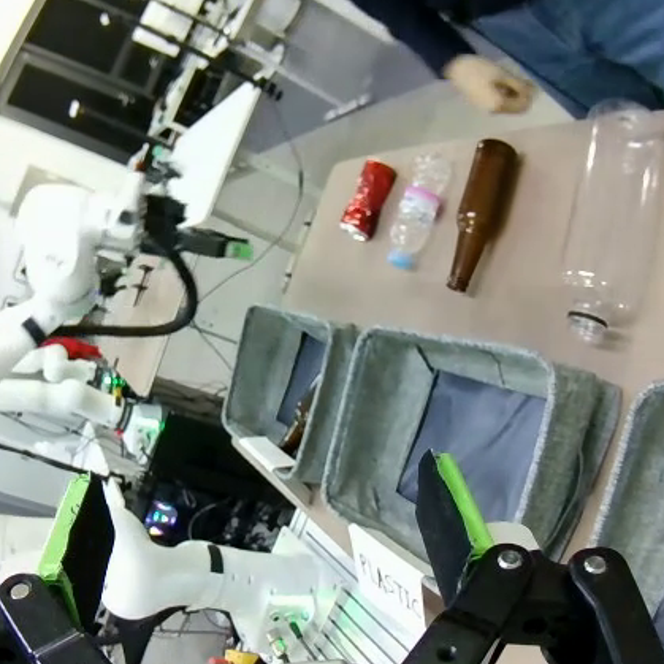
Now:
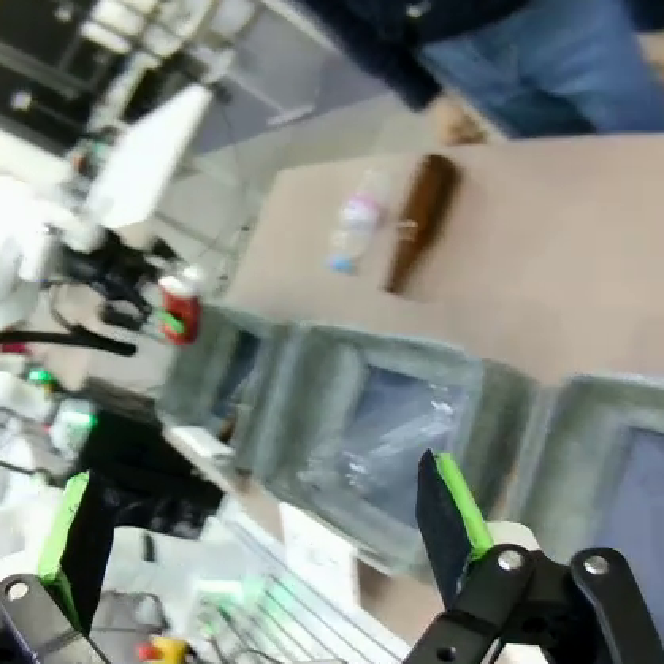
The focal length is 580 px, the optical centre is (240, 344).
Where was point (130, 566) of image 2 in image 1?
[197, 578]
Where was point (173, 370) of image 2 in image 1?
[236, 376]
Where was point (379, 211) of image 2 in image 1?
[438, 202]
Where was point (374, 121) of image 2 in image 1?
[427, 107]
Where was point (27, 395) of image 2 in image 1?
[98, 402]
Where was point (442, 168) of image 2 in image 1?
[502, 153]
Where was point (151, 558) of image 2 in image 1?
[219, 569]
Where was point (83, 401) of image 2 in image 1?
[153, 406]
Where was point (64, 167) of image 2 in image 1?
[124, 172]
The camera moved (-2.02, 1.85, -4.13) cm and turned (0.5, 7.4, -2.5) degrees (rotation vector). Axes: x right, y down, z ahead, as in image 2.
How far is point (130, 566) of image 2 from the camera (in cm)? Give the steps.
Match in image 1: (197, 578)
Lens distortion: too large to triangulate
Depth by eye ≈ 91.0 cm
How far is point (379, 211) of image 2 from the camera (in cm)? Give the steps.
Match in image 1: (438, 202)
Lens distortion: too large to triangulate
Depth by eye ≈ 83.6 cm
